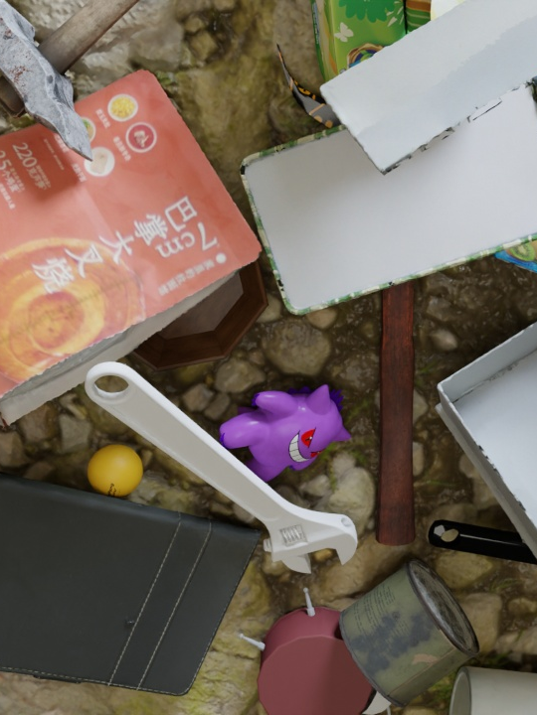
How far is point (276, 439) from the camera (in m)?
0.657
